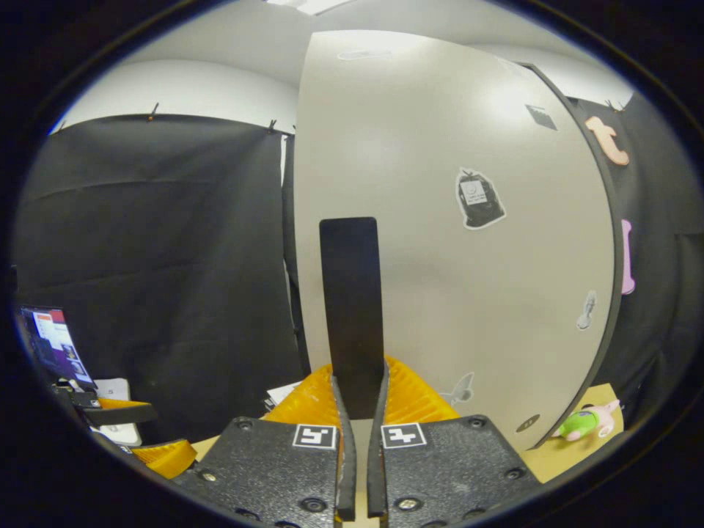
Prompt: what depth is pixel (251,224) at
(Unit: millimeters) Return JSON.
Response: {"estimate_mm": 854}

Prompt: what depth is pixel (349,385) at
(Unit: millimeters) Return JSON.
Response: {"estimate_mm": 115}

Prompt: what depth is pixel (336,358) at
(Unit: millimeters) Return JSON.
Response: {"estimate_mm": 115}

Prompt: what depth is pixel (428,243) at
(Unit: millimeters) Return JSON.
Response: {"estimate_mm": 150}

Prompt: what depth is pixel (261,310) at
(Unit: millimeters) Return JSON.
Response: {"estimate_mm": 892}

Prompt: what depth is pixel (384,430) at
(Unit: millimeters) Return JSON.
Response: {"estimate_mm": 61}

